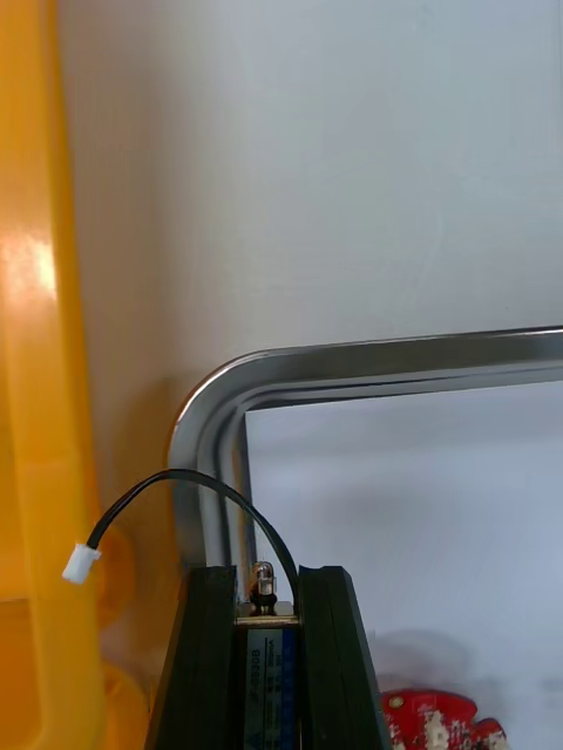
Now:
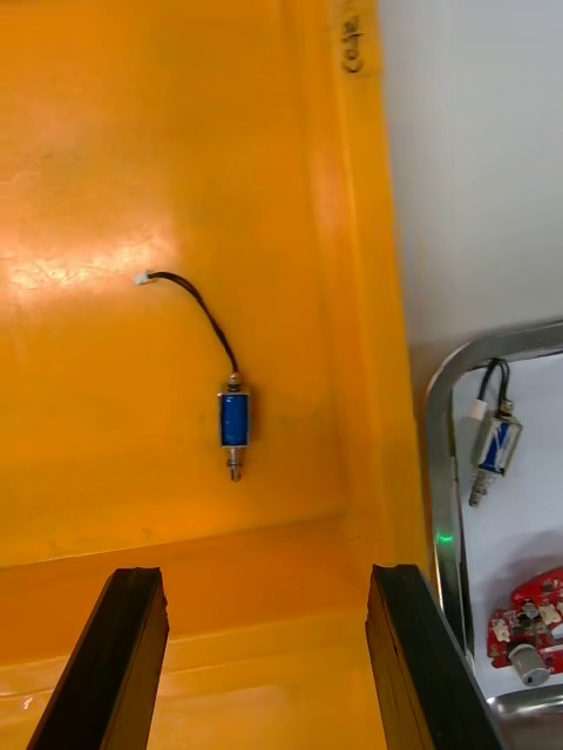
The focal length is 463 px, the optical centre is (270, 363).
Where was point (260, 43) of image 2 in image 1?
out of view
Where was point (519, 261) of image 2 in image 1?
[334, 275]
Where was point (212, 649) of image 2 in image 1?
out of view
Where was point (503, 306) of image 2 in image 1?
[314, 329]
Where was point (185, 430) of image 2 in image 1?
out of view
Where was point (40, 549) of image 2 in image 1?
out of view
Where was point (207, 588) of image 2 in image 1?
out of view
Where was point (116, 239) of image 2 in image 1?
out of view
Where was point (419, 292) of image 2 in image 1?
[204, 301]
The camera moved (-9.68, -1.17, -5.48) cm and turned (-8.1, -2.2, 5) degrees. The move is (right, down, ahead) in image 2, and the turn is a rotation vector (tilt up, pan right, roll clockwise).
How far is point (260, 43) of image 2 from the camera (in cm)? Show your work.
In image 1: out of view, so can't triangulate
Depth ≈ 20.5 cm
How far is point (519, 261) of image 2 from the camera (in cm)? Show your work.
In image 1: (334, 275)
Lens distortion: small
Without the rotation = (334, 275) rotated by (8.1, 2.2, -5) degrees = (344, 198)
Disparity in x = 344 - 519 = -175 px
Pixels from centre = 344 - 270 = 74 px
Depth = (focal length × move right - pixels from centre × move ahead) / disparity = (463 × (-9.68) - 74 × (-5.48)) / (-175) = (-4481.84 - (-405.52)) / (-175) = -4076.32 / (-175) = 23.3 cm
